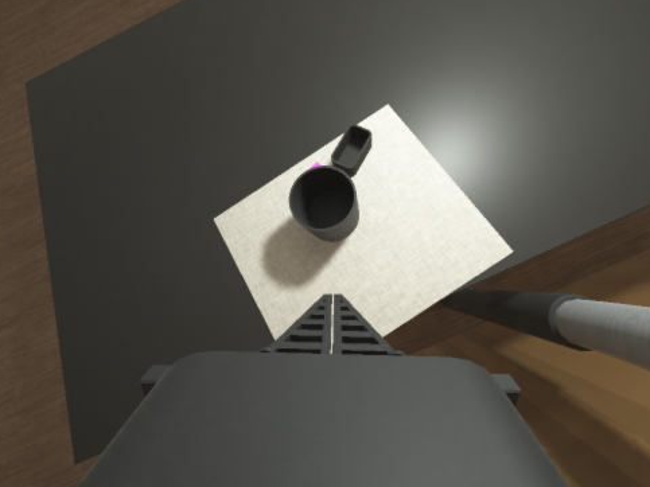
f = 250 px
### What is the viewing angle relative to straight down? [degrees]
14 degrees.

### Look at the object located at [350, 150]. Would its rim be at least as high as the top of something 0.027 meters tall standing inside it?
Yes.

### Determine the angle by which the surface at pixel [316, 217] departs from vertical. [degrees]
90 degrees.

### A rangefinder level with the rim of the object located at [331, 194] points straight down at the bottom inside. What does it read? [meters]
0.109 meters.

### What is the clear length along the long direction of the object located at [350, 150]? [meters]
0.086 meters.

